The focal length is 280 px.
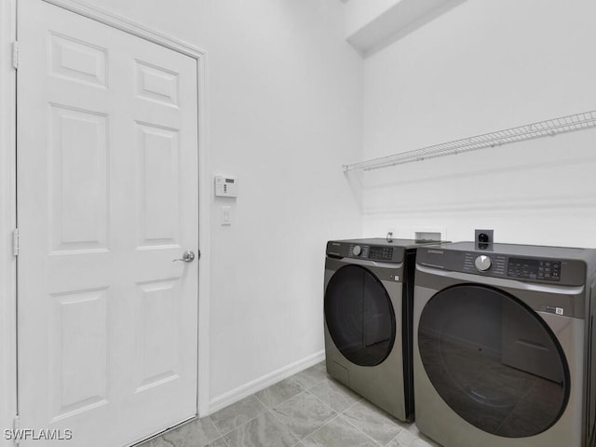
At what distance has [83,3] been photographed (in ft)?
4.01

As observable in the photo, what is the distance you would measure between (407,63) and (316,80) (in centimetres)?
75

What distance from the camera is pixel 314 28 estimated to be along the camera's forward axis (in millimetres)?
2141

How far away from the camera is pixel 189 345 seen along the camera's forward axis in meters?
1.55

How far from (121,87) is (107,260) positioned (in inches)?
32.4

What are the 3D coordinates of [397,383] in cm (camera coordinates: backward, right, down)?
(-151, 54, 86)

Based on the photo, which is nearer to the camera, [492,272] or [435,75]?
[492,272]

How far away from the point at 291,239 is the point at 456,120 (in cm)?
142

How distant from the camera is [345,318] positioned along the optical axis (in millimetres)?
1795

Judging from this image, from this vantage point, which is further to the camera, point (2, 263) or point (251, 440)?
point (251, 440)

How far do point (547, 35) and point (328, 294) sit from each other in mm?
1964

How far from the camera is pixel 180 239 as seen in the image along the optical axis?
4.97ft

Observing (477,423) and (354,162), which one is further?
(354,162)

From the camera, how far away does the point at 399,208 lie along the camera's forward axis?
226 centimetres

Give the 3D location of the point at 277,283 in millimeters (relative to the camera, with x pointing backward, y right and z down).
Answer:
(-1929, -145, 416)

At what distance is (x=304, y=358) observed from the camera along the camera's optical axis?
6.88 feet

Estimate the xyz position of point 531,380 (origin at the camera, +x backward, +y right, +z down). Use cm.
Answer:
(-104, 87, 59)

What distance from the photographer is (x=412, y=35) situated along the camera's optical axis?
2.19 metres

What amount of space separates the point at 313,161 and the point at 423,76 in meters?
1.05

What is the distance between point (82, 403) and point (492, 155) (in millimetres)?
2586

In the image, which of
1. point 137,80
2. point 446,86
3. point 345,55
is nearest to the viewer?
point 137,80

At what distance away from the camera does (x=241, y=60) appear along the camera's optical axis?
173cm

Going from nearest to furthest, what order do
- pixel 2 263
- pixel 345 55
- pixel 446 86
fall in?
1. pixel 2 263
2. pixel 446 86
3. pixel 345 55
